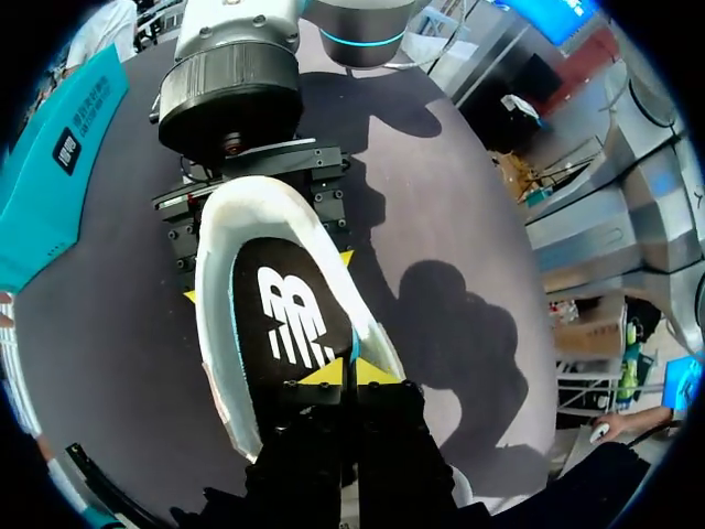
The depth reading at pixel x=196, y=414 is six inches.
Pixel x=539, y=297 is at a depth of eleven inches.
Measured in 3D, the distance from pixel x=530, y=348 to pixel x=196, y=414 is seventeen inches.
